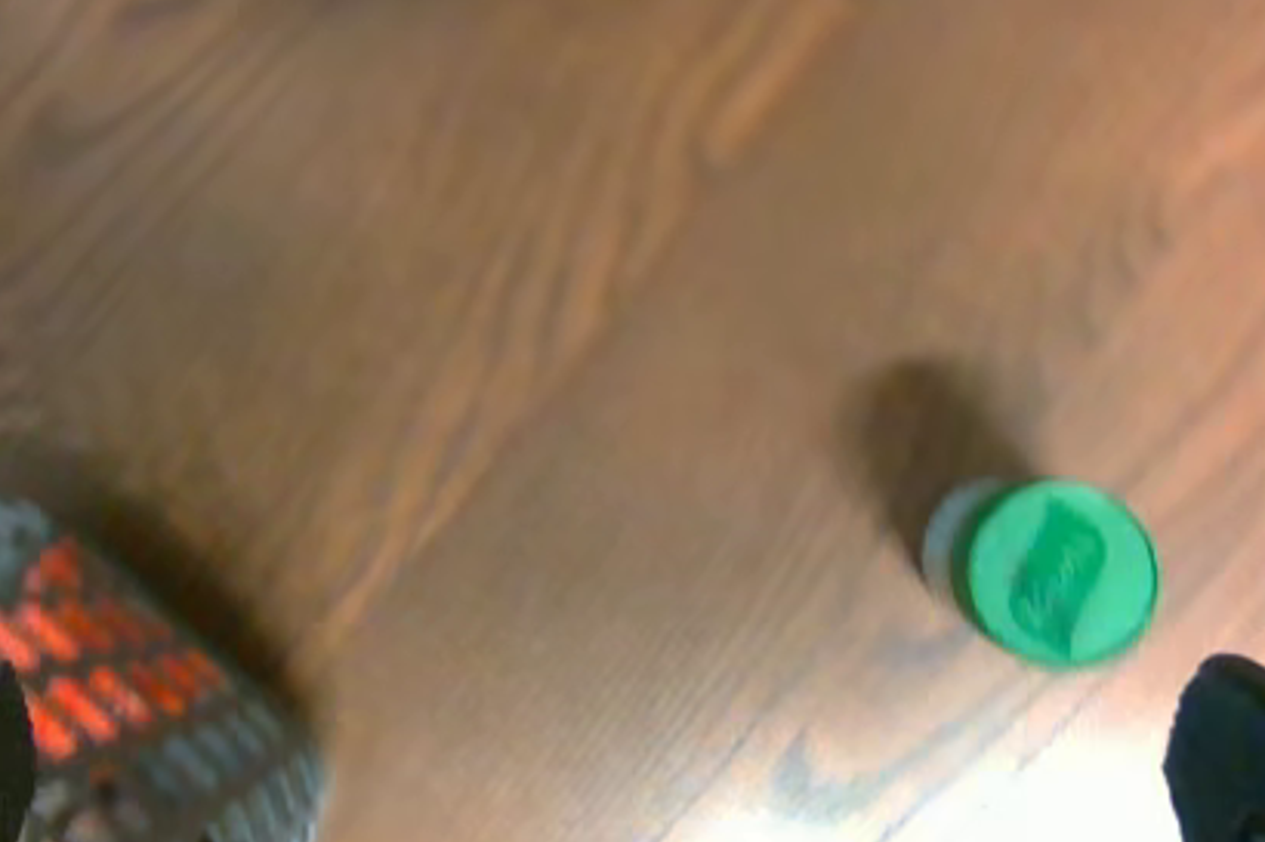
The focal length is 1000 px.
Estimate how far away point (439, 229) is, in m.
0.472
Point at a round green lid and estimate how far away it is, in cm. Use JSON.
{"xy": [1053, 569], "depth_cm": 35.0}
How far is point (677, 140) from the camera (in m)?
0.462
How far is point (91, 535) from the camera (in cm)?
47.7
